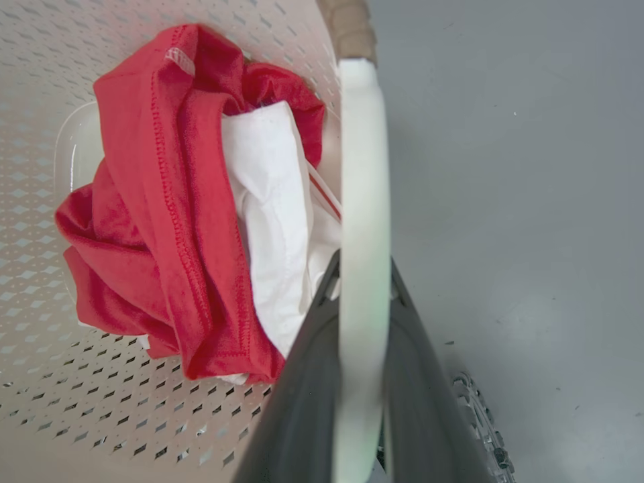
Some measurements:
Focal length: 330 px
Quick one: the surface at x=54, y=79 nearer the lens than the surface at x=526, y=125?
No.
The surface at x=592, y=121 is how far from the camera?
Approximately 20.0 centimetres.
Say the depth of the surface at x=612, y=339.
Approximately 20.4 centimetres.
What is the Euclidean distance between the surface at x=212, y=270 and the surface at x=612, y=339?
Approximately 26.3 centimetres.
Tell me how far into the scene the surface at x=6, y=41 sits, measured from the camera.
Approximately 21.7 centimetres.
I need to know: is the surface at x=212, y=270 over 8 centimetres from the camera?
Yes.
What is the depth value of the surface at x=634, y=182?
Approximately 19.3 centimetres.
